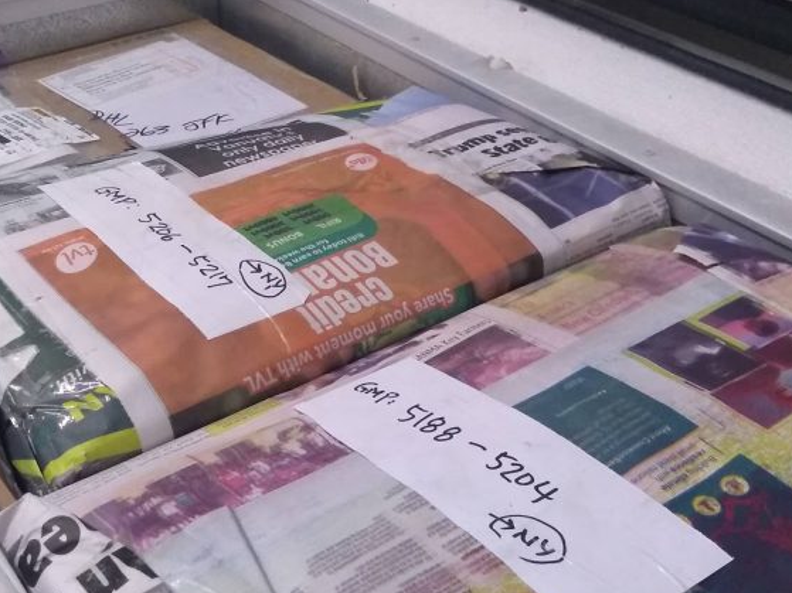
From this vantage point, how far off is the spot at (690, 566), in centimetres? Number only. -> 54.0
Compute the depth of the handwritten label at (522, 494) in camera coordinates. Report lengths in centimetres. Number only. -> 56.8
please estimate depth for the spot at (502, 167)
Report lengths in centimetres. Number only. -> 79.2
What's the distance to the spot at (500, 282) from the camera position, in centimetres? Number only. -> 72.3
Guess how far the spot at (237, 372) is from the lens. Report lengths in centimetres. Number only. -> 65.1
How much is the distance from the spot at (690, 566) to the handwritten label at (522, 494), in centimetres? Number only. -> 7.5
